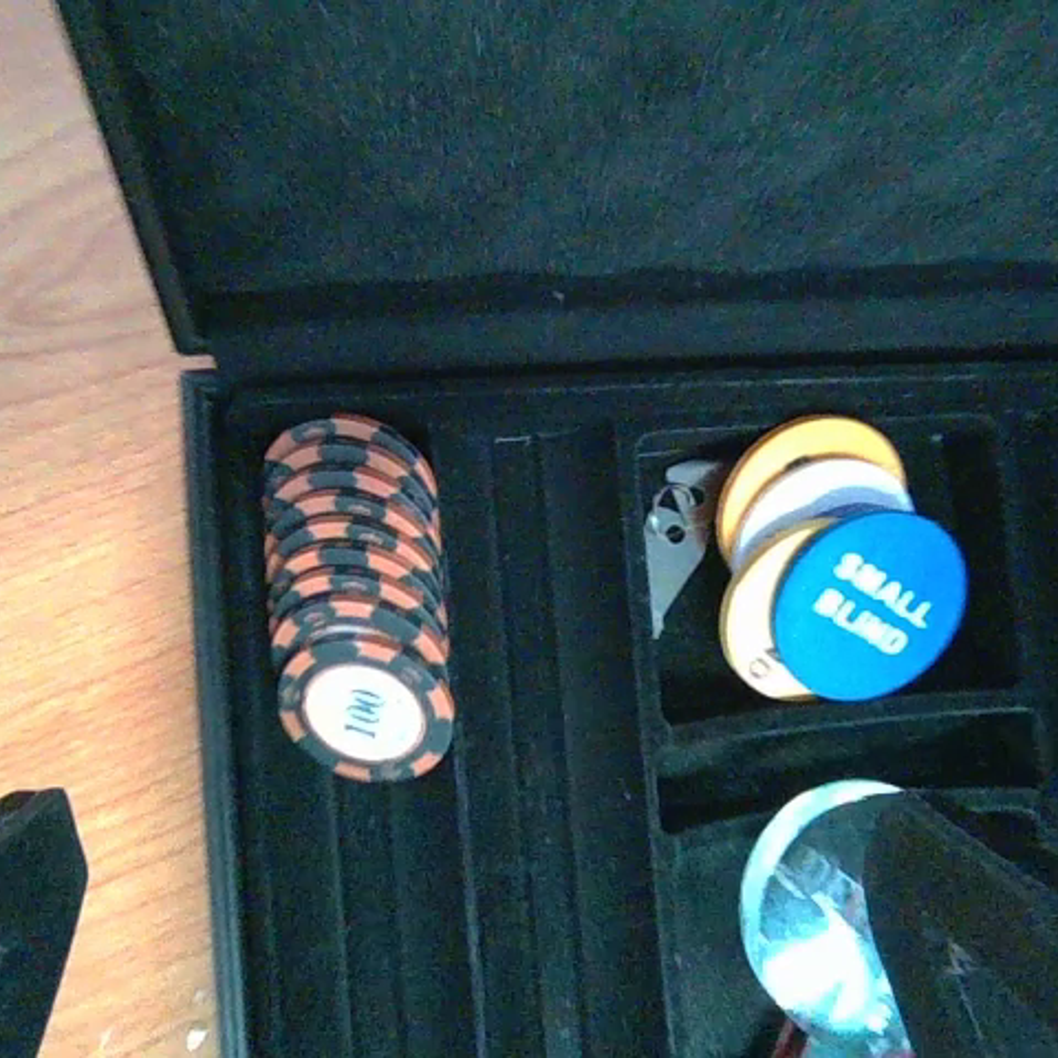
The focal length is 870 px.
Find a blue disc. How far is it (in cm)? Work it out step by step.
Position in the image: (869, 600)
Edges: (796, 677), (944, 529)
Size in the image = sqrt((944 - 796)^2 + (677 - 529)^2) = 209 px
Actual size ≈ 4.9 cm
Distance from the camera = focal length * actual size / size in the image = 870 * 4.9 / 209 = 20.4 cm
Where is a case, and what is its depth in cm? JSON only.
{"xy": [591, 241], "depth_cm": 17.3}
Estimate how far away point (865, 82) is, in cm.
13.9
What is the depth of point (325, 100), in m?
0.130
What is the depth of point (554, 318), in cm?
18.1
